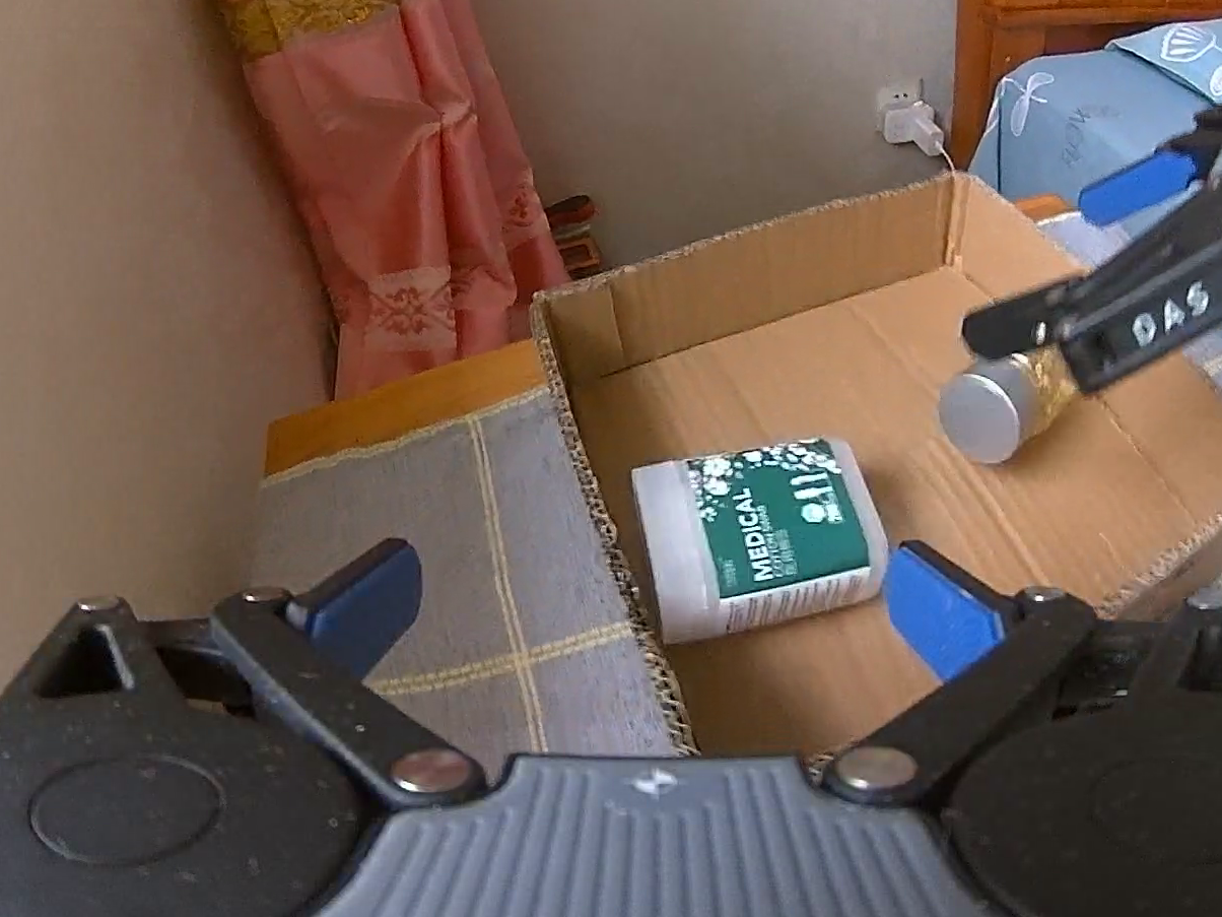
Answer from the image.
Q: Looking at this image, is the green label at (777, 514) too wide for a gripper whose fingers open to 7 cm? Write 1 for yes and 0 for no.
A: 0
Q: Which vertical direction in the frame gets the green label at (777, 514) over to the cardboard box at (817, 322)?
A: up
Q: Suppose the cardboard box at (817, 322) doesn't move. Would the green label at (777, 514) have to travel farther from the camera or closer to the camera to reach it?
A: farther
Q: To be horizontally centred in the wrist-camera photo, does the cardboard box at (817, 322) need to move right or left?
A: left
